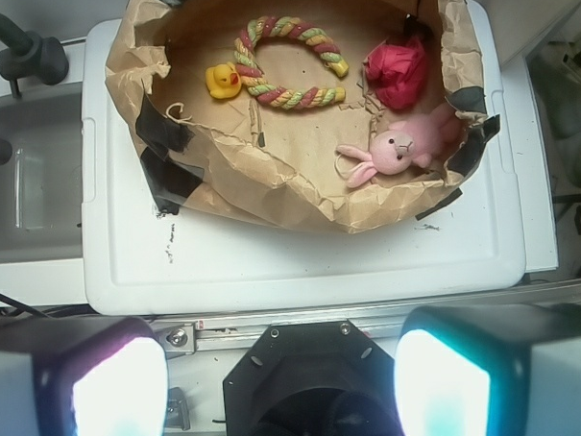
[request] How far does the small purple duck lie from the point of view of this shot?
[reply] Not in this picture
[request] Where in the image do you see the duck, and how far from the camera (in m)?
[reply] (222, 81), 0.275 m
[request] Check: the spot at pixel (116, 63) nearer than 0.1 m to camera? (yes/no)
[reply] No
